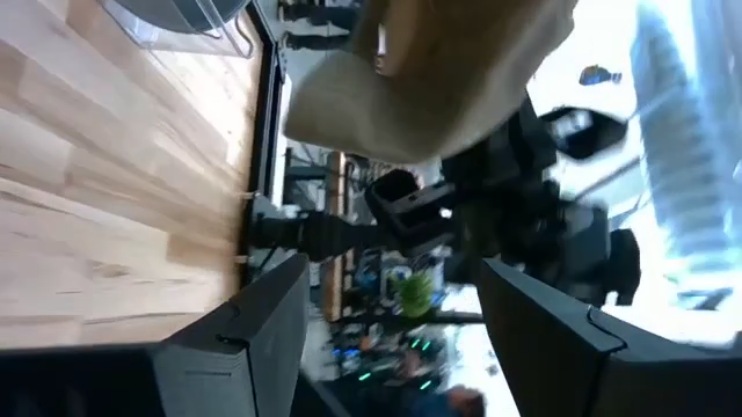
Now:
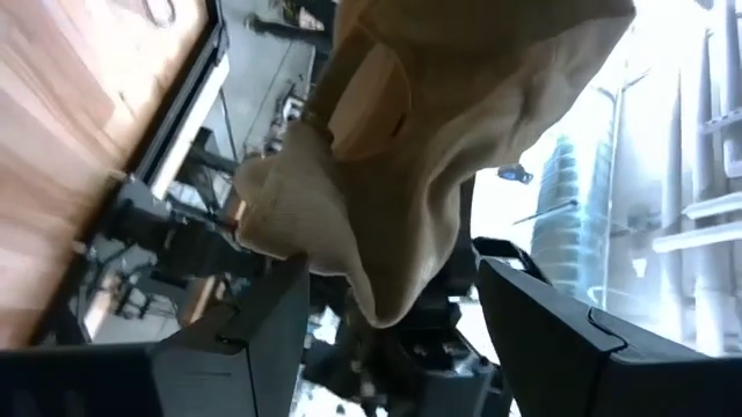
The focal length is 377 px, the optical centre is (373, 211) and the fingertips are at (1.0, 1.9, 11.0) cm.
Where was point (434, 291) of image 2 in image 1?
[528, 175]
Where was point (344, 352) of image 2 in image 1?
[473, 251]
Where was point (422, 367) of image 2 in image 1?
[552, 234]
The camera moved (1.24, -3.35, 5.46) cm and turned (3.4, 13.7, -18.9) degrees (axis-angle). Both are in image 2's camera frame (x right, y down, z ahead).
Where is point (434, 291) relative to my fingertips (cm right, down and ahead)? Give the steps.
Match in image 1: (528, 175)
Lens distortion: small
Without the rotation = (528, 175) rotated by (-3.4, -13.7, 18.9) degrees = (431, 233)
Parallax in y = 233 - 291 = -58 px
Pixels from centre = 233 - 211 = 22 px
Depth = (focal length · move down - pixels from centre · move ahead) / parallax = (377 · (-3.35) - 22 · 5.46) / (-58) = (-1262.95 - 120.12) / (-58) = -1383.07 / (-58) = 23.8 cm
Right of the camera = (x - centre x) · depth / focal length = (434 - 373) · 23.8 / 377 = 3.9 cm
Down from the camera = (y - centre y) · depth / focal length = (291 - 211) · 23.8 / 377 = 5.1 cm
Offset = (right, down, depth) - fingertips = (3.9, 5.1, 23.8) - (1.0, 1.9, 11.0) = (2.9, 3.2, 12.8) cm
Between the fingers? no
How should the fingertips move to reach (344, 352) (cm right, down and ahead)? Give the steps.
Match in image 1: (473, 251)
Lens distortion: small
Without the rotation = (473, 251) rotated by (-3.4, -13.7, 18.9) degrees = (361, 287)
Parallax in y = 287 - 352 = -65 px
Pixels from centre = 287 - 211 = 76 px
Depth = (focal length · move down - pixels from centre · move ahead) / parallax = (377 · (-3.35) - 76 · 5.46) / (-65) = (-1262.95 - 414.96) / (-65) = -1677.91 / (-65) = 25.8 cm
Right of the camera = (x - centre x) · depth / focal length = (344 - 373) · 25.8 / 377 = -2.0 cm
Down from the camera = (y - centre y) · depth / focal length = (352 - 211) · 25.8 / 377 = 9.6 cm
Offset = (right, down, depth) - fingertips = (-2.0, 9.6, 25.8) - (1.0, 1.9, 11.0) = (-3.0, 7.7, 14.8) cm
Between the fingers? no
